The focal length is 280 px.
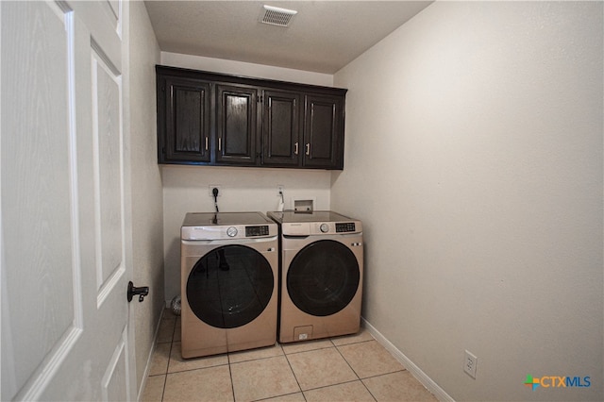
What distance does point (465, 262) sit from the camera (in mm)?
1538

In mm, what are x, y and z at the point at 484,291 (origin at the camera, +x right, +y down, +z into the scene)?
(926, 457, 1436)

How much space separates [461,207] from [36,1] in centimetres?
174

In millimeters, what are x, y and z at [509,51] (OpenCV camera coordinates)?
(952, -688, 1302)

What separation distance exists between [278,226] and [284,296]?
0.54 meters

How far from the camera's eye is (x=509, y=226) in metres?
1.31

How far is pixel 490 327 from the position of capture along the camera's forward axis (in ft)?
4.60

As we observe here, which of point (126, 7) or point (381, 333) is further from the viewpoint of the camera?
point (381, 333)

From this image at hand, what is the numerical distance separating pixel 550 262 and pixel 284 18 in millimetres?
2043

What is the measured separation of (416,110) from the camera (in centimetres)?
188

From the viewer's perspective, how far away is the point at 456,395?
5.26ft

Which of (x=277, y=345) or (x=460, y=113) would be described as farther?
(x=277, y=345)

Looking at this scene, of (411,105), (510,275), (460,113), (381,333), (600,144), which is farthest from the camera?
(381,333)

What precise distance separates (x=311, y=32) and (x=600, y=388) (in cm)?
244

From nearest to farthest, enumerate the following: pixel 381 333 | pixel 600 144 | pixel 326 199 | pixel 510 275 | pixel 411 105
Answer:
1. pixel 600 144
2. pixel 510 275
3. pixel 411 105
4. pixel 381 333
5. pixel 326 199

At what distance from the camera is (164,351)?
2.10 metres

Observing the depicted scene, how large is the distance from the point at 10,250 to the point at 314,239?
189 centimetres

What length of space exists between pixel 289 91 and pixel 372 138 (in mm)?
872

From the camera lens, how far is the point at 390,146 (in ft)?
7.01

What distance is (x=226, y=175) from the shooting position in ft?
9.26

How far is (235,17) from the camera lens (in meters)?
1.96

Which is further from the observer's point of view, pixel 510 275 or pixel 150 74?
pixel 150 74

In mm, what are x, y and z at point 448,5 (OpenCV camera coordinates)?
(836, -1115, 1612)
